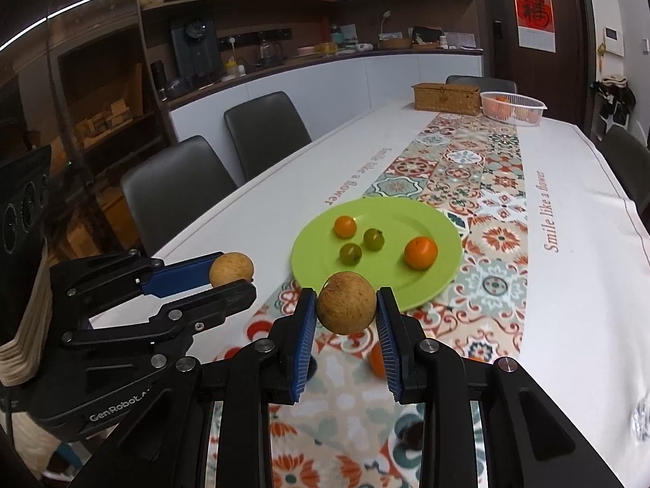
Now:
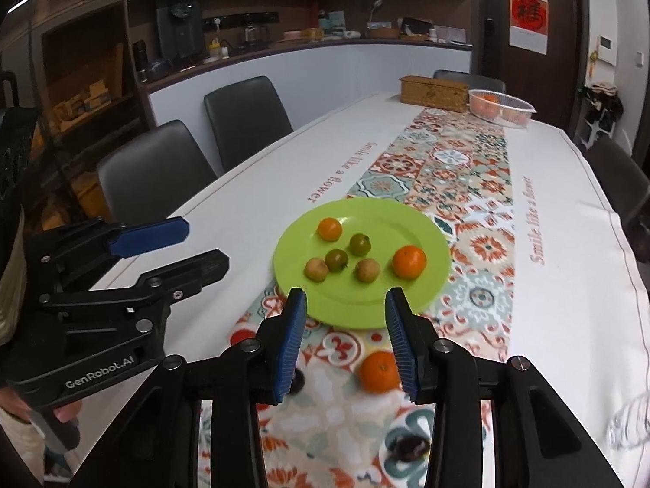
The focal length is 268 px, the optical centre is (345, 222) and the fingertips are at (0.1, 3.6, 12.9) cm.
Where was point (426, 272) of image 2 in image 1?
[437, 263]
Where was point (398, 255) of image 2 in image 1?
[409, 247]
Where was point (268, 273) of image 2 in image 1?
[285, 269]
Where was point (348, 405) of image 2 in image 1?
[359, 391]
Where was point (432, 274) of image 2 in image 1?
[443, 265]
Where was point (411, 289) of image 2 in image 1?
[421, 280]
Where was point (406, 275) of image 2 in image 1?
[417, 266]
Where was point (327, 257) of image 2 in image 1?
[341, 252]
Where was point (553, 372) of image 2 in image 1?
[570, 359]
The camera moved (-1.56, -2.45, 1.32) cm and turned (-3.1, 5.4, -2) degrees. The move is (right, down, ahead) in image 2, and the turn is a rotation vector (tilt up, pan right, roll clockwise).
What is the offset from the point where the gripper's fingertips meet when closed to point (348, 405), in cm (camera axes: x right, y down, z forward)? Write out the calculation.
Match in image 1: (359, 391)
Lens distortion: too large to triangulate
Estimated depth: about 20.2 cm
Right of the camera: about 0.2 cm
Down from the camera: about 16.5 cm
From the fingertips = (right, down, depth) - fingertips = (0.2, 16.5, 20.2) - (0.1, 3.6, 12.9) = (0.1, 12.9, 7.3) cm
Would closing now pinch that exact spot? no
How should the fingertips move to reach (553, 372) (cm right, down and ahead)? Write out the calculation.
Match in image 1: (570, 359)
Lens distortion: too large to triangulate
Estimated depth: about 18.8 cm
Right of the camera: about 22.3 cm
Down from the camera: about 16.1 cm
From the fingertips = (right, down, depth) - fingertips = (22.3, 16.1, 18.8) - (0.1, 3.6, 12.9) = (22.2, 12.5, 5.9) cm
Would closing now pinch that exact spot? no
